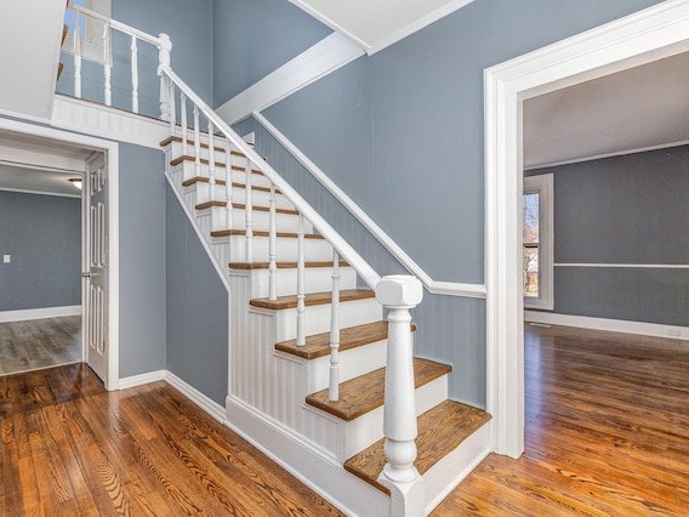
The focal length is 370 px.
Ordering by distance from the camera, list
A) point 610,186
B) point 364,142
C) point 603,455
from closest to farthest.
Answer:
point 603,455, point 364,142, point 610,186

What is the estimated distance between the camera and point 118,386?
286cm

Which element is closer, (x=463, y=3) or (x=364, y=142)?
(x=463, y=3)

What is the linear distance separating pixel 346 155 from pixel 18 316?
254 inches

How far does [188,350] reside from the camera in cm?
272

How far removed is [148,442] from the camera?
2.05 meters

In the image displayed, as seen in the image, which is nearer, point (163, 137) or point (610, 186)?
point (163, 137)

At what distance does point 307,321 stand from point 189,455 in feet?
2.95

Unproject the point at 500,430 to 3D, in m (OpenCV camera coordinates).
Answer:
(0.79, 0.87, 1.89)

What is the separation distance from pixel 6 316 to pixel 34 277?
70 cm

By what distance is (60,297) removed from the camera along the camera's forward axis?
6.47 m

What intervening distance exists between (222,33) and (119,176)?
238 cm

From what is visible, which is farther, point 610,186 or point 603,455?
point 610,186

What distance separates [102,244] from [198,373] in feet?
4.63

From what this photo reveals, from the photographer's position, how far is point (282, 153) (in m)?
3.30

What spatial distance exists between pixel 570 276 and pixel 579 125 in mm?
2302

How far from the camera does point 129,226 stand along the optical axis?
294 centimetres

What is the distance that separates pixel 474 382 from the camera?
2.02 meters

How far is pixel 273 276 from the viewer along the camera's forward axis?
1968 millimetres

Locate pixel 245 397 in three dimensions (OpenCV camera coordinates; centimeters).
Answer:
(-55, 78, 208)

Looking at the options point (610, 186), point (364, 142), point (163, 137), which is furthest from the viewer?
point (610, 186)

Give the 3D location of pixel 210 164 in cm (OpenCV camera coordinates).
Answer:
(-90, -64, 252)

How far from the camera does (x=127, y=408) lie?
2510 millimetres
